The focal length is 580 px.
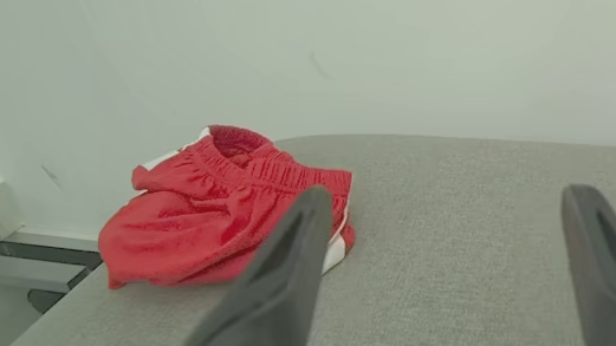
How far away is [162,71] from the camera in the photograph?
0.83m

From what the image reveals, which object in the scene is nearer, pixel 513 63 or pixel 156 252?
pixel 156 252

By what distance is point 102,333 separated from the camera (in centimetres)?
36.4

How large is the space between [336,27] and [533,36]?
23.5 centimetres

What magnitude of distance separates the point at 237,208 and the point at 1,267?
0.80m

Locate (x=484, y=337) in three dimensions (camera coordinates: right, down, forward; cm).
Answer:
(9.1, 8.7, 28.7)

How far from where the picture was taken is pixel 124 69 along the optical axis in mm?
857

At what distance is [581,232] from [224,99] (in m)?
0.74

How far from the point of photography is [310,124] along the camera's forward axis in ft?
2.55

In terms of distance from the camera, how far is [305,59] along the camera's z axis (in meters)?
0.74

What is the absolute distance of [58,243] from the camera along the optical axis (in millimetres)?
1042

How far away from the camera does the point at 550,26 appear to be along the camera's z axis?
601 millimetres

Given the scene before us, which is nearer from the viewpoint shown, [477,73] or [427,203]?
[427,203]

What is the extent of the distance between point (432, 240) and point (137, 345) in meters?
0.18

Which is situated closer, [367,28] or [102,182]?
[367,28]

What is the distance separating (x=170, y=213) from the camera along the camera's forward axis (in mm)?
404

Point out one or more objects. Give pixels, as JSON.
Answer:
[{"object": "crumpled garment", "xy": [202, 210]}]

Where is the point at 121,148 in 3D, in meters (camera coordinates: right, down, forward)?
(-0.268, -0.036, 0.923)
